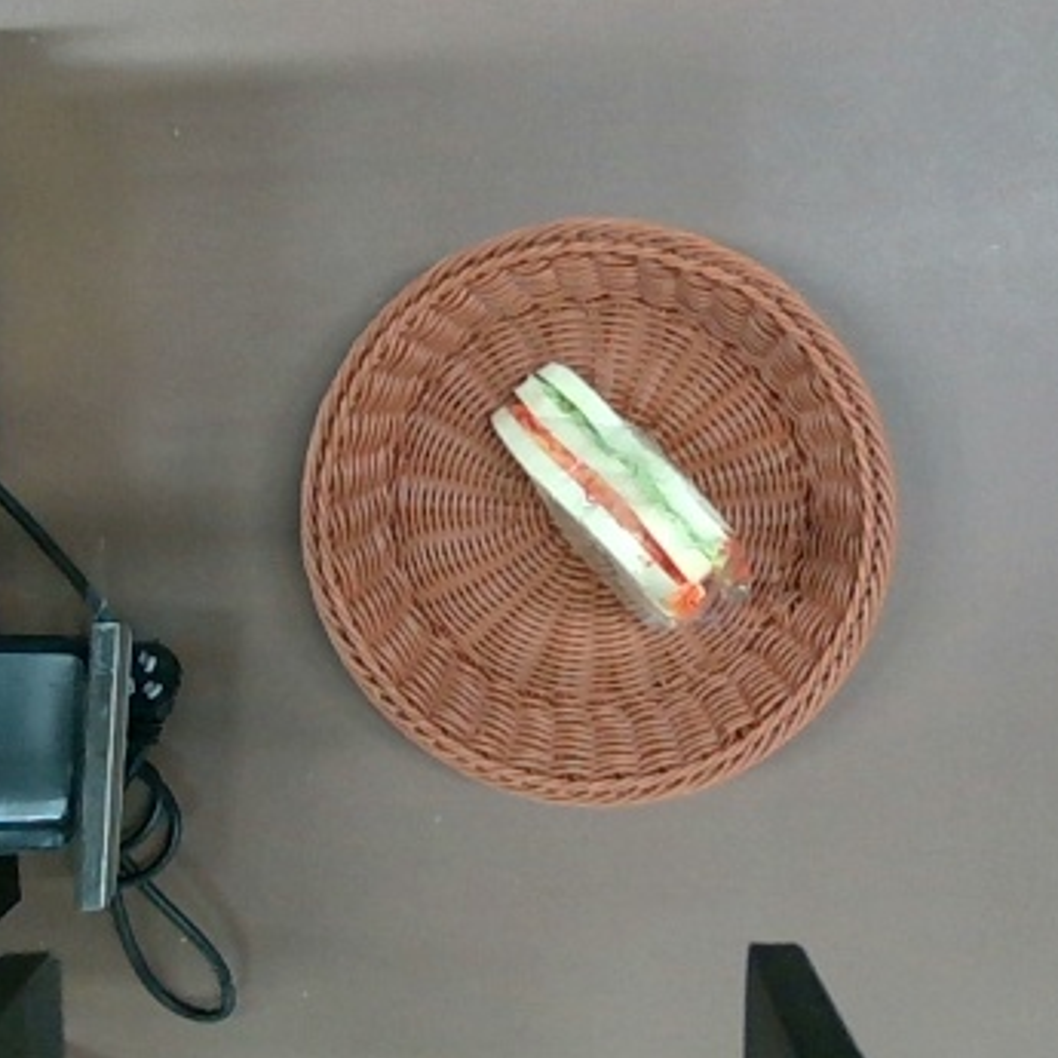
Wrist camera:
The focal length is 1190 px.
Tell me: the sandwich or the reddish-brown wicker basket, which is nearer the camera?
the sandwich

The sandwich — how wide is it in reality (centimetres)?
5.8 cm

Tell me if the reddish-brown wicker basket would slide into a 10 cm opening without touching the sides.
nope

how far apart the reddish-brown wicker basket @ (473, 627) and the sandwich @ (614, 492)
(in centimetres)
14.1 cm

